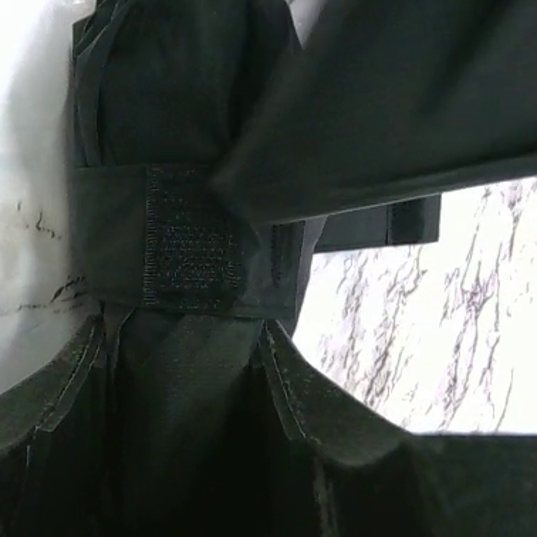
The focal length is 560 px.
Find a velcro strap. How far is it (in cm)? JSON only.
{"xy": [191, 247], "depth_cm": 11.1}
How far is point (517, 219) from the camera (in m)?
0.253
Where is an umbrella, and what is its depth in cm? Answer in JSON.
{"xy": [176, 70], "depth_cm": 10.7}
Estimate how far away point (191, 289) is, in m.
0.112
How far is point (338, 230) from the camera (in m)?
0.197
